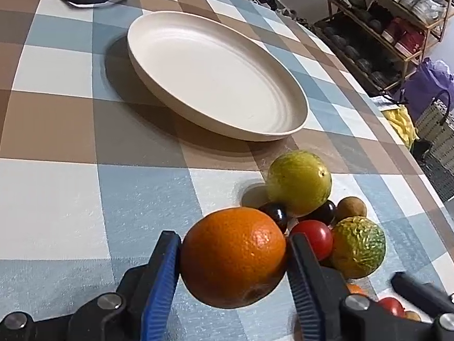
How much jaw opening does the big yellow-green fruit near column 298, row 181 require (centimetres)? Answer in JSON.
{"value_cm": 5.0}
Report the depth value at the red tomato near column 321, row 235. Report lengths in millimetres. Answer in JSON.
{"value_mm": 238}
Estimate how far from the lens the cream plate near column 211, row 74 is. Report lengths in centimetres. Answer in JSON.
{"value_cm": 37.3}
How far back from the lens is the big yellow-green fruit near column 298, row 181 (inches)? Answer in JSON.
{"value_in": 9.6}
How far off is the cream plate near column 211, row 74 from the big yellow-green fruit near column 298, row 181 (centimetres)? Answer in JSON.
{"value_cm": 18.9}
